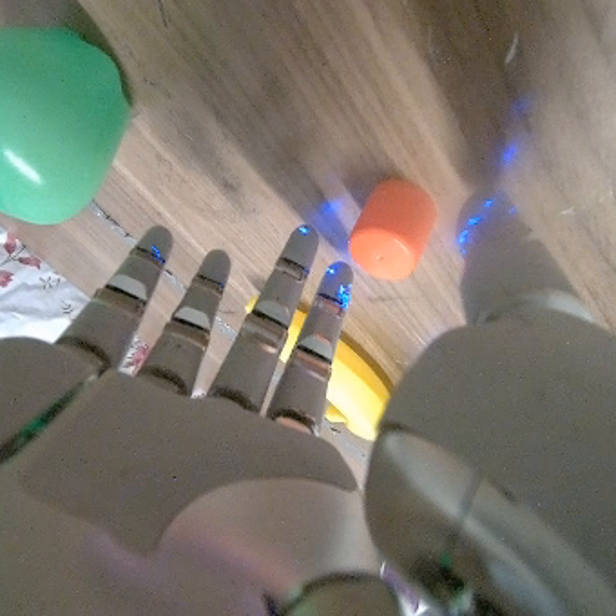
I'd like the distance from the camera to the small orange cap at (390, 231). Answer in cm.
14.2 centimeters from the camera.
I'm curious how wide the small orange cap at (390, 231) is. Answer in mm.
roughly 26 millimeters
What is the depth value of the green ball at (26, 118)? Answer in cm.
Close to 14.8 centimeters.
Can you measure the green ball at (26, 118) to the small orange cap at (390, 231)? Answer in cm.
Roughly 13.6 centimeters in a straight line.
